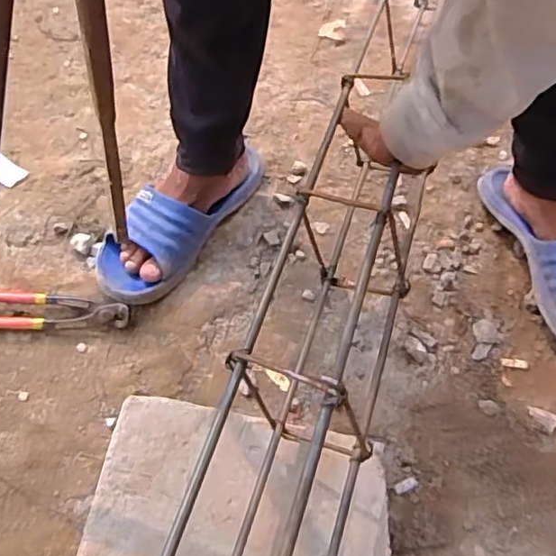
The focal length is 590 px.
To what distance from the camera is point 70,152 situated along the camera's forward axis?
83.7cm

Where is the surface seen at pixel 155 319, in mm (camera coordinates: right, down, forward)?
(-150, 49, 703)

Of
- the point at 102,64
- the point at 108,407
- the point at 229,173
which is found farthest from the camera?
the point at 229,173

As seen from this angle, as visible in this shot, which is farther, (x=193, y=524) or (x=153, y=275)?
(x=153, y=275)

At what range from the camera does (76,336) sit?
27.06 inches

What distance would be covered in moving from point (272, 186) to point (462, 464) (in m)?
0.421

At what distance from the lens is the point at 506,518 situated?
0.625m

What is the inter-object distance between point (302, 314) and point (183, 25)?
1.152ft

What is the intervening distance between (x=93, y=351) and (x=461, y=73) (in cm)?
48.5

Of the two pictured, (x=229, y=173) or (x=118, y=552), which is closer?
(x=118, y=552)

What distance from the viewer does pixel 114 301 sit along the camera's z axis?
0.688 metres

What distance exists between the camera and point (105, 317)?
68.2 cm

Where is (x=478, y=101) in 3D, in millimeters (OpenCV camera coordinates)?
(153, -137, 469)

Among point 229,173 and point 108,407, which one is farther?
point 229,173

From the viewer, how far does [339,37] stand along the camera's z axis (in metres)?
0.992

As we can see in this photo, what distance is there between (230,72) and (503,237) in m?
0.416

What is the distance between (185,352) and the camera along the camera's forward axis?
0.691 metres

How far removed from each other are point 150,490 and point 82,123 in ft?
1.860

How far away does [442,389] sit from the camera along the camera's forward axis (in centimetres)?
69.7

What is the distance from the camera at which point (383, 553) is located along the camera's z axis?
1.731 ft

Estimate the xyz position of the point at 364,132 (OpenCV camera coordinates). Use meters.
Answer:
(0.080, -0.140, 0.572)

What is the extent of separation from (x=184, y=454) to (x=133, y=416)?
62 mm

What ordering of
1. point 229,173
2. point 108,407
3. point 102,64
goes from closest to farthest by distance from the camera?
point 102,64 < point 108,407 < point 229,173
